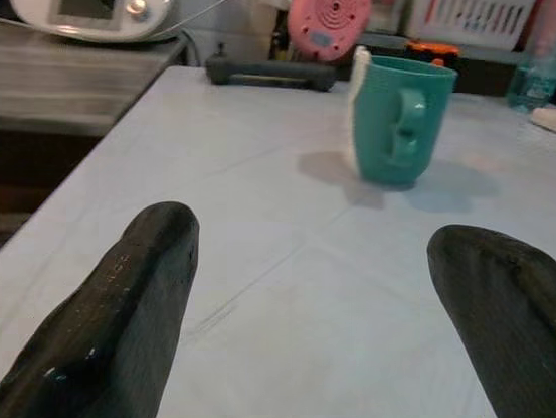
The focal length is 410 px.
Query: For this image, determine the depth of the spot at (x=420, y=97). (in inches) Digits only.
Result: 11.0
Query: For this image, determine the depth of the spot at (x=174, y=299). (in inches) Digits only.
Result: 3.3
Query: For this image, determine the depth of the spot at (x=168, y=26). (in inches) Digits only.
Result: 30.8
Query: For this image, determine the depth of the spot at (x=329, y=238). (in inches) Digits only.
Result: 10.3
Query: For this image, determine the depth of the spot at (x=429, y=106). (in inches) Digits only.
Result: 11.4
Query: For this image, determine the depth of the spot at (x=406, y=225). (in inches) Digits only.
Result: 11.3
